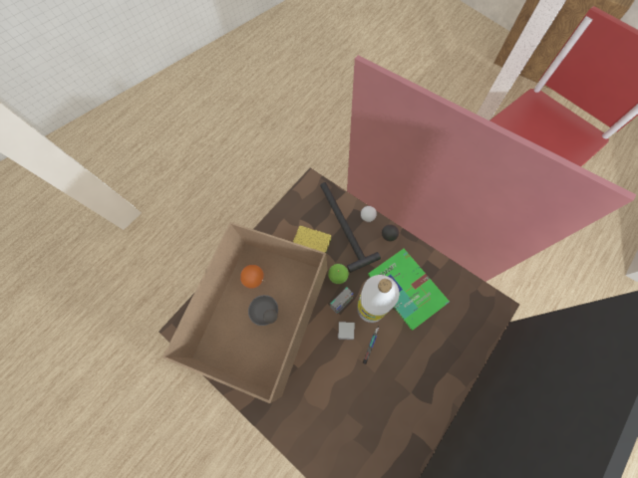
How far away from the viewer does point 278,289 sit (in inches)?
40.37

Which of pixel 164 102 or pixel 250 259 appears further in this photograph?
pixel 164 102

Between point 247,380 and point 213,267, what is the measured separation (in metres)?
0.35

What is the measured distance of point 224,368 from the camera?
94.5 cm

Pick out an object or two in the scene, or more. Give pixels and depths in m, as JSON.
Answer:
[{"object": "sponge", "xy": [312, 239], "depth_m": 1.052}, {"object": "bowl", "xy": [260, 308], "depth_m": 1.002}, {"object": "block", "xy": [346, 331], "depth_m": 0.927}, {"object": "book", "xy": [412, 289], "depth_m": 0.994}]

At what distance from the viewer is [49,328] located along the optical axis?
5.733ft

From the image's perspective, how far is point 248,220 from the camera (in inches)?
75.85

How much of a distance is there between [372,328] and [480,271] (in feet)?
2.74

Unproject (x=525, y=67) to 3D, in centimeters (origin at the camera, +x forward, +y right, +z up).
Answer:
(216.8, 141.2, 117.4)

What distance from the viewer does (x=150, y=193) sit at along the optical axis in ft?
6.67

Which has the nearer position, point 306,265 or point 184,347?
point 184,347

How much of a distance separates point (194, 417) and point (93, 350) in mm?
676

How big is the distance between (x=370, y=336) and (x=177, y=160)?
1789 mm

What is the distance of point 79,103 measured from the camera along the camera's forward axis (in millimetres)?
2241

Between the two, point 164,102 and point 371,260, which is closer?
point 371,260

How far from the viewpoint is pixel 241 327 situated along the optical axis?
3.240 ft

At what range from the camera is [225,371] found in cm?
93.7

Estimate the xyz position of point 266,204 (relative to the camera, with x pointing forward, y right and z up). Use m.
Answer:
(1.961, -0.323, 0.212)
